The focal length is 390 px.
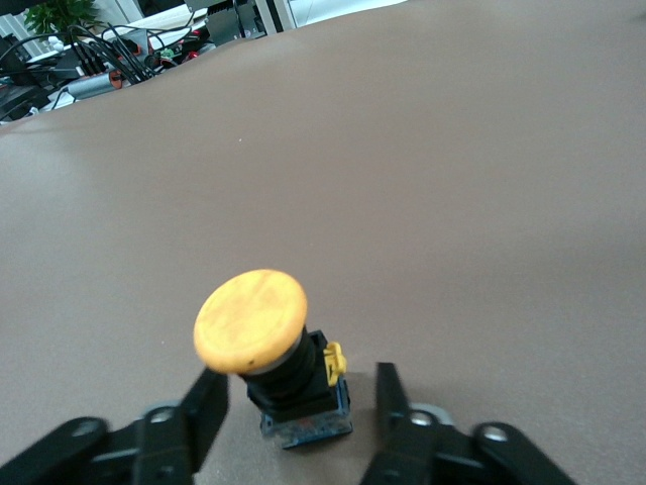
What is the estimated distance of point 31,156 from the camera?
1.779 feet

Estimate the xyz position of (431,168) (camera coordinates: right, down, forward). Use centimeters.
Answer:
(7.3, -5.5, 27.1)

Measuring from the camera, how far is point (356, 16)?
0.563 m

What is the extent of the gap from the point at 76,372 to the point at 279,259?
13.8cm

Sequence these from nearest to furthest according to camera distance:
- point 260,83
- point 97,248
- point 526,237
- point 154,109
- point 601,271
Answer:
point 601,271 → point 526,237 → point 97,248 → point 260,83 → point 154,109

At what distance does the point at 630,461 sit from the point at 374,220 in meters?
0.165

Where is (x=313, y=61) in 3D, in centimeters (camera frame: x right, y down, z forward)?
(-1.6, -23.0, 48.3)

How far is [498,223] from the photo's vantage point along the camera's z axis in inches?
8.62

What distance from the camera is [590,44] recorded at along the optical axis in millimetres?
326

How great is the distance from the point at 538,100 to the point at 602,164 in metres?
0.087

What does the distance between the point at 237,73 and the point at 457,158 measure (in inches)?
15.10

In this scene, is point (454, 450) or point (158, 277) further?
point (158, 277)

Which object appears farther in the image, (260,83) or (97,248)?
(260,83)

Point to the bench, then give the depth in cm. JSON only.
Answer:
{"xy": [454, 182], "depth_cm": 25.3}

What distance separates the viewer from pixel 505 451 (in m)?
0.098

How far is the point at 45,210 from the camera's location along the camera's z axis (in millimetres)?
404

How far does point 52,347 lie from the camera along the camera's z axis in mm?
253

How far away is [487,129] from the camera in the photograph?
0.932ft
